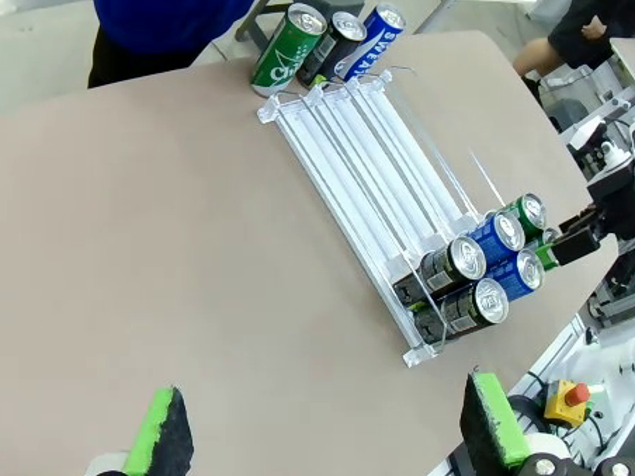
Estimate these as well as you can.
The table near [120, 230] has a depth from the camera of 50.3 cm.
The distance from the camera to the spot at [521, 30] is 345.3 cm.
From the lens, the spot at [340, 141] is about 69.4 cm away.
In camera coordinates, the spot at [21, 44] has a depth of 148.4 cm.
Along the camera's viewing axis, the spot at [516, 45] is 326.2 cm out.
